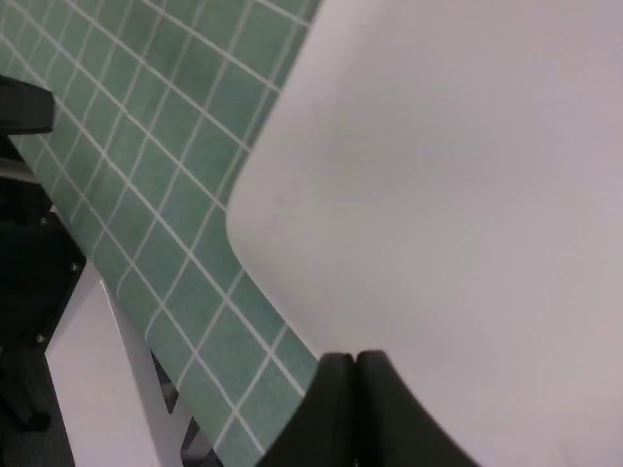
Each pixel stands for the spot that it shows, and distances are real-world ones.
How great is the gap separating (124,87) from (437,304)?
1.116 ft

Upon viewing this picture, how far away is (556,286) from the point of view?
22.1 cm

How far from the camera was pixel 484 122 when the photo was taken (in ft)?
0.816

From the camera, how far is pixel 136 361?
0.449m

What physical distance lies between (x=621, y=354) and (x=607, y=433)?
0.028 m

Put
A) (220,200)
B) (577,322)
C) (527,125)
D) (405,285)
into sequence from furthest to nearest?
1. (220,200)
2. (405,285)
3. (527,125)
4. (577,322)

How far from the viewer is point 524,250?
0.758 ft

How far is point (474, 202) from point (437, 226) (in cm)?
2.0

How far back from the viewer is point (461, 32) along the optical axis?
0.860 feet

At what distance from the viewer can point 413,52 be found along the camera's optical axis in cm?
27.8

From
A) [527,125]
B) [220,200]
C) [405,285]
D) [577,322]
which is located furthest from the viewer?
[220,200]

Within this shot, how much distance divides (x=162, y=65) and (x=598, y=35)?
0.319 metres

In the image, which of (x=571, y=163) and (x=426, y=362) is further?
(x=426, y=362)

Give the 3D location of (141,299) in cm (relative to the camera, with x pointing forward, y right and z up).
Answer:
(41.9, -12.0, -4.7)

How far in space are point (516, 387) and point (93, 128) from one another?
0.412m

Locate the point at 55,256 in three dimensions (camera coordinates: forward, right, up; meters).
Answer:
(0.479, -0.204, -0.019)

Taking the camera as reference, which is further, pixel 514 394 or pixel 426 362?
pixel 426 362

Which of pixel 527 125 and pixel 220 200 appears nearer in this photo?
pixel 527 125

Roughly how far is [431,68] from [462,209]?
6.9 centimetres

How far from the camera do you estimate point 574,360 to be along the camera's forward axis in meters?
0.213

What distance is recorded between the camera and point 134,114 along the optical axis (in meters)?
0.464

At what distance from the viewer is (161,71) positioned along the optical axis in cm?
44.6

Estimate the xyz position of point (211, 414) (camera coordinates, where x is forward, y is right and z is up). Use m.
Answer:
(0.351, -0.059, -0.108)
